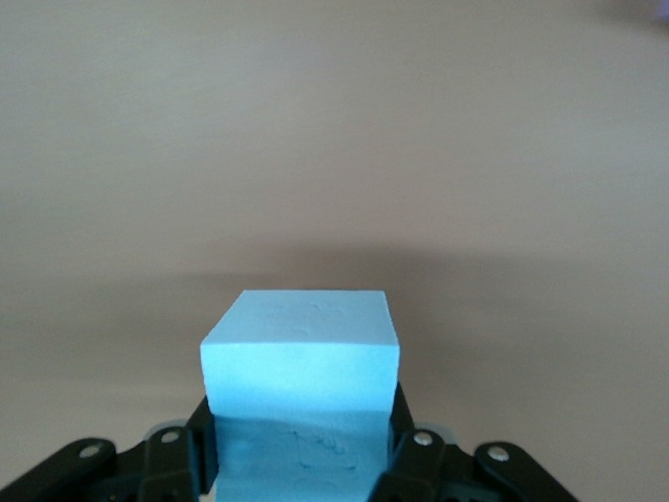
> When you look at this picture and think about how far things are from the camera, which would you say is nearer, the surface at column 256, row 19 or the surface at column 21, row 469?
the surface at column 256, row 19
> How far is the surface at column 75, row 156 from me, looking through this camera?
22.1 cm
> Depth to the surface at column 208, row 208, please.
23.1 cm
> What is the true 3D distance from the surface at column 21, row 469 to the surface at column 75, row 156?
19.8 cm
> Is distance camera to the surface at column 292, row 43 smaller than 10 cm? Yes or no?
no
